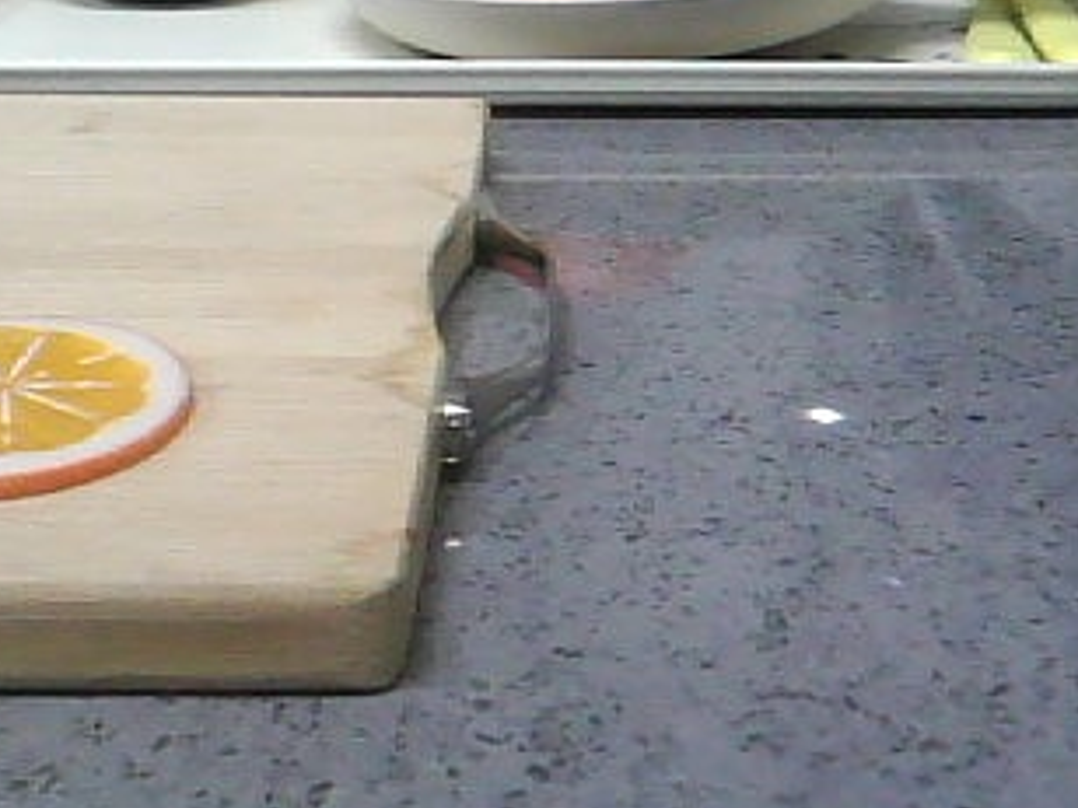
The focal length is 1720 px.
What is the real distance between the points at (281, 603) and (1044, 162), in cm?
32.2
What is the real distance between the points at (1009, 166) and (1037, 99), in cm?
2.0
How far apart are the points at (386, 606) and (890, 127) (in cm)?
29.8
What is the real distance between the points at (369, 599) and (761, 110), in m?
0.288
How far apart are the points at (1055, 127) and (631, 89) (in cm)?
11.9
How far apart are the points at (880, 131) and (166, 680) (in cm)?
31.1
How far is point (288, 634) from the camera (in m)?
0.227
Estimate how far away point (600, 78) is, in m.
0.481
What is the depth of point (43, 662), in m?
0.229
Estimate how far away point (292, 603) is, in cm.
22.7
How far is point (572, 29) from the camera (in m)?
0.478
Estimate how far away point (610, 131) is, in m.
0.487
